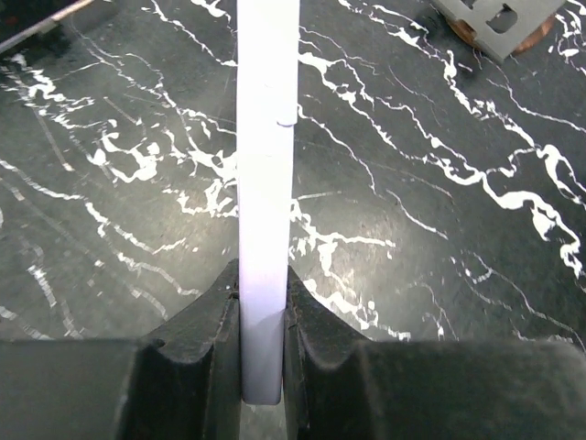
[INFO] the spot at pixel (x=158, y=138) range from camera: 0.251 meters
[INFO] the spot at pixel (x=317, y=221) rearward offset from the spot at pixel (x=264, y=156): 0.182 meters
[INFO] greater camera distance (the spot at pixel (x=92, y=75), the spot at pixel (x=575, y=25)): The spot at pixel (x=575, y=25)
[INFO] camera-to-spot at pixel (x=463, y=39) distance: 0.299 meters
